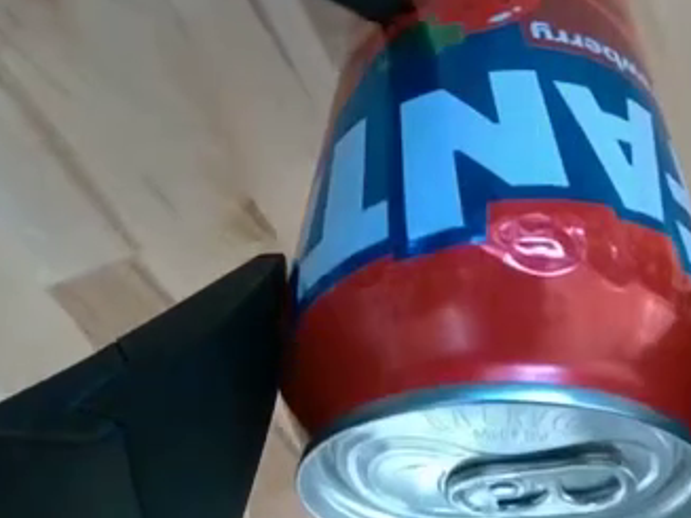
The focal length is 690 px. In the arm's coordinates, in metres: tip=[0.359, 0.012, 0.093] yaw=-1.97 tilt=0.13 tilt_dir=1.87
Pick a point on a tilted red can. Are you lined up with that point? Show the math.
Tilted red can: at (503, 337)
Going straight down, the gripper lands at: (514, 283)
Gap right in the image ≈ -0.002 m
Gap up in the image ≈ 0.014 m, ignoring height (the point only appears below the landing spot because of the viewpoint)
Image right, in the arm's axes = (cos(yaw), sin(yaw)) = (cos(-1.97), sin(-1.97)) = (-0.389, -0.921)
Image up, in the arm's axes = (-sin(yaw), cos(yaw)) = (0.921, -0.389)
Move = gap right * image right + gap up * image up = -0.002 * (-0.389, -0.921) + 0.014 * (0.921, -0.389) = (0.014, -0.004) m
Goal = tip + move = (0.359, 0.012) + (0.014, -0.004) = (0.373, 0.008) m
Length of the move = sqrt(0.014^2 + (-0.004)^2) = 0.015 m
Lined up (within 0.02 m)? 0.015 < 0.02, so yes
